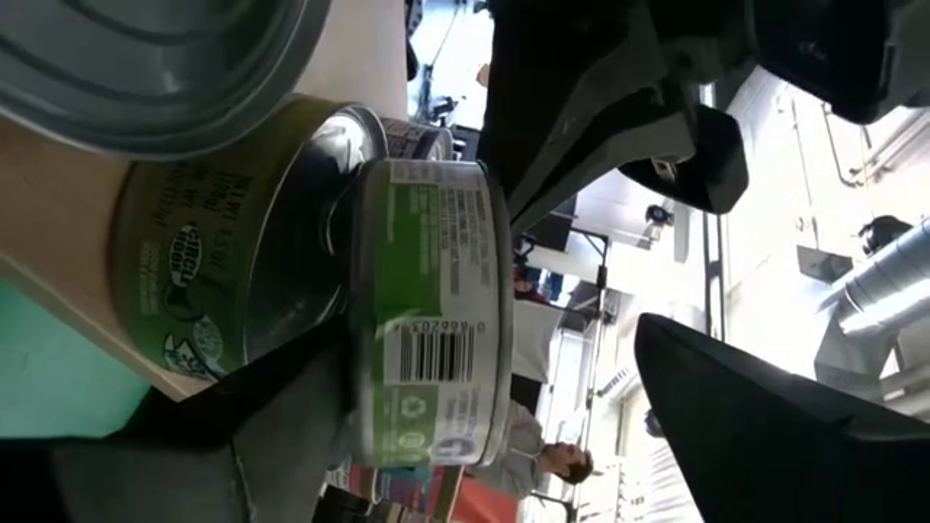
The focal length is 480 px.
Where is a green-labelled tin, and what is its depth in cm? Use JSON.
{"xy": [429, 314], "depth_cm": 9.2}
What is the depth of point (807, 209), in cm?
299.6
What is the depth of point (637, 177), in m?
0.232
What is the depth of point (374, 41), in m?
0.199
